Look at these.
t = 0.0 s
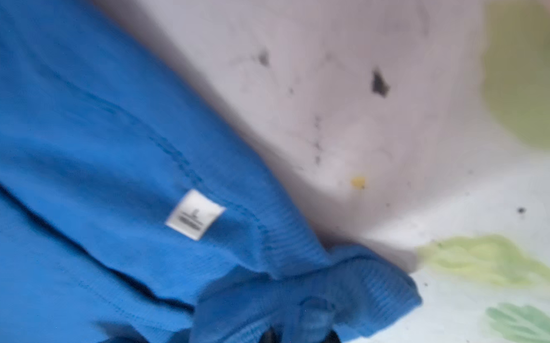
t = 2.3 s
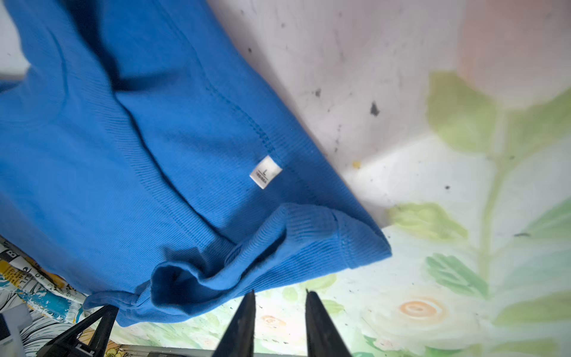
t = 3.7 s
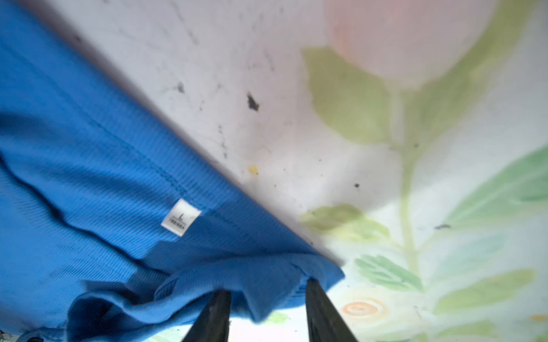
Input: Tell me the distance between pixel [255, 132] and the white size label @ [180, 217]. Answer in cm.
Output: 6.0 cm
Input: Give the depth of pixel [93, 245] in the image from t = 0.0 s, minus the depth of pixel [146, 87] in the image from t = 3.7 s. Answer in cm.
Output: 4.6 cm
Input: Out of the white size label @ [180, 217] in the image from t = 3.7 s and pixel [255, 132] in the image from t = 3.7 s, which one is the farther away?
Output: The white size label @ [180, 217] in the image from t = 3.7 s
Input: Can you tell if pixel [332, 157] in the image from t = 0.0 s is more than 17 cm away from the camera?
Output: No
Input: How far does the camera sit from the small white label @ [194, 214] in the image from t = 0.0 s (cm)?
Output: 9.3 cm
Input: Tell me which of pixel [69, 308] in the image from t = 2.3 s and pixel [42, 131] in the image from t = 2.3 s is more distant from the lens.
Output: Pixel [69, 308] in the image from t = 2.3 s
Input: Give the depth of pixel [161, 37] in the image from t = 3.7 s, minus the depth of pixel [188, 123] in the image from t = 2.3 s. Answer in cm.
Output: -4.8 cm
